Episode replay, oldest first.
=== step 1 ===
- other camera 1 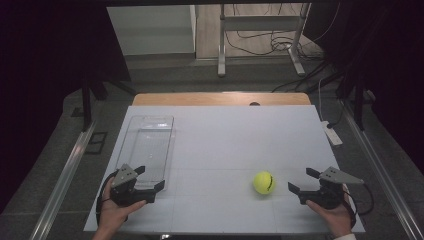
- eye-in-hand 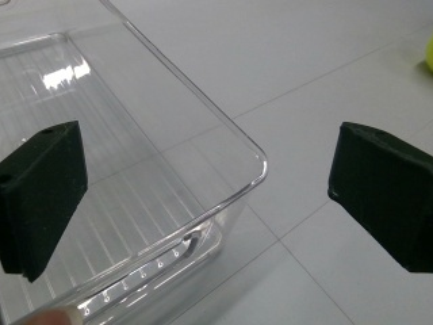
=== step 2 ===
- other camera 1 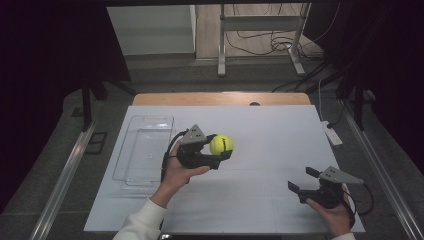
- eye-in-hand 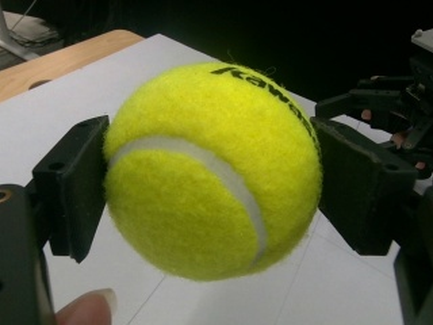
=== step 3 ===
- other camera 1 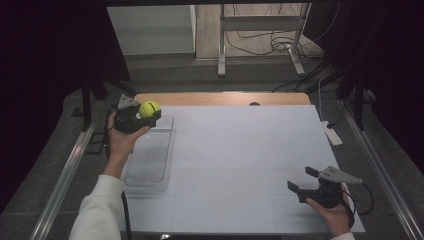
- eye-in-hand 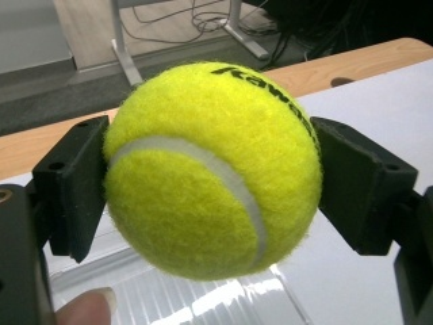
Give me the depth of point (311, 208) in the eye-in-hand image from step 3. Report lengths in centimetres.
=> 9.2
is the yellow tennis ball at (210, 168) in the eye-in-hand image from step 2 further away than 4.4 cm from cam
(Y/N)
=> Y
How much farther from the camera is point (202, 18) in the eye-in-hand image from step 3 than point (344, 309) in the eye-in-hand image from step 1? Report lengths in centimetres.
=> 203.7
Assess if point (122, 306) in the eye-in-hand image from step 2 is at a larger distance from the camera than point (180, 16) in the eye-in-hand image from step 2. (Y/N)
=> N
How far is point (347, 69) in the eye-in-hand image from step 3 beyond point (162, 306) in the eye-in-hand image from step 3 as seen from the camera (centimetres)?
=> 31.0
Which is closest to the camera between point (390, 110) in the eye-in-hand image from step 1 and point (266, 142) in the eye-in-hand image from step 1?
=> point (266, 142) in the eye-in-hand image from step 1
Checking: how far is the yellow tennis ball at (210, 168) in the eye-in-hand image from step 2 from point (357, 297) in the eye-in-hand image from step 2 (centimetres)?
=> 26.2
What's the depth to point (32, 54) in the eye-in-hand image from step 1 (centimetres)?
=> 23.7
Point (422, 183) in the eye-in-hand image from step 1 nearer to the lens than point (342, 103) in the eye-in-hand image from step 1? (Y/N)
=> Y
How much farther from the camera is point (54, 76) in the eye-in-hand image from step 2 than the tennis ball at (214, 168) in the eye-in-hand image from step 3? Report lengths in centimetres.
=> 36.7
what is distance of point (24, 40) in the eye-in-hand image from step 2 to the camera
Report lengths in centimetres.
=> 176.7
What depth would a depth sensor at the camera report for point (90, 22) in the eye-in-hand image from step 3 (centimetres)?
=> 203.5
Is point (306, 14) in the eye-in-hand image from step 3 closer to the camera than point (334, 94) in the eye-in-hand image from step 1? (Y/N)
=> N
